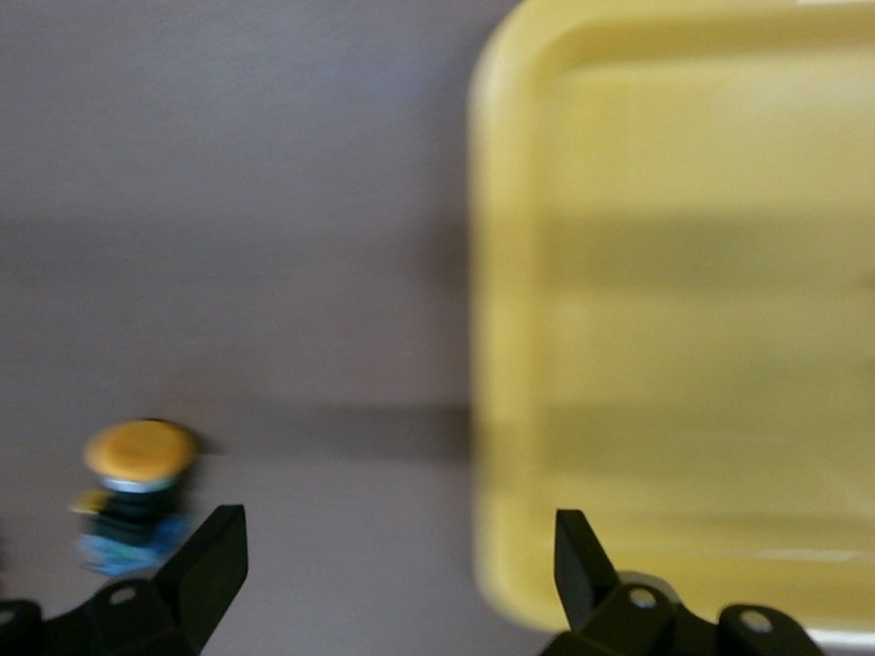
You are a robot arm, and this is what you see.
the dark yellow-capped button located at <151, 450> sideways distance from gripper = 0.123 m left
fingertip advance needed to reach the dark yellow-capped button located at <151, 450> = 0.081 m
